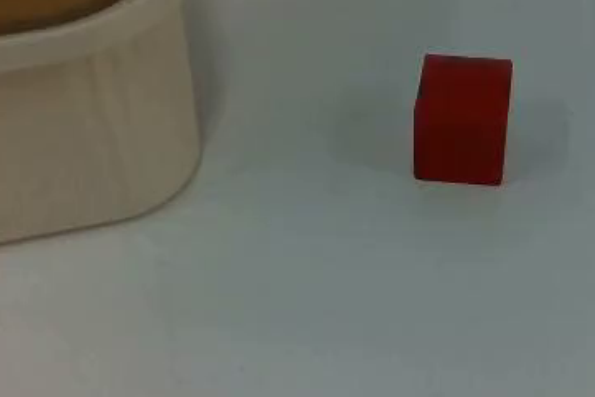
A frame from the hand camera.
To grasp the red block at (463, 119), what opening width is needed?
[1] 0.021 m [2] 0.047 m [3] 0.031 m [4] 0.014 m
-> 2
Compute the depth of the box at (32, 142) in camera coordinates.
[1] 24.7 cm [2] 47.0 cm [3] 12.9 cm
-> 2
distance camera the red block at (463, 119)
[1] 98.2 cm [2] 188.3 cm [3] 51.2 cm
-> 3
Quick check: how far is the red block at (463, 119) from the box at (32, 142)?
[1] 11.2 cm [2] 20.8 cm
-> 2
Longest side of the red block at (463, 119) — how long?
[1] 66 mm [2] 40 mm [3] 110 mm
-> 1
